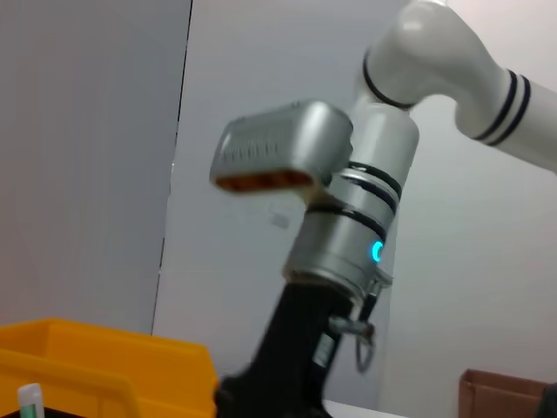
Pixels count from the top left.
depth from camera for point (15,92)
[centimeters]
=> Point (15,92) sits about 57.6 centimeters away.
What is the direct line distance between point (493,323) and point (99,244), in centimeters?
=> The distance is about 210.7 centimeters.
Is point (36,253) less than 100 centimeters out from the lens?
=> Yes
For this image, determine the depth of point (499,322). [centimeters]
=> Looks like 239.0 centimeters.
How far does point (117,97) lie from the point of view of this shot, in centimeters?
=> 75.3 centimeters.
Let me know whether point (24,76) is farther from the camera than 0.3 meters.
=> Yes
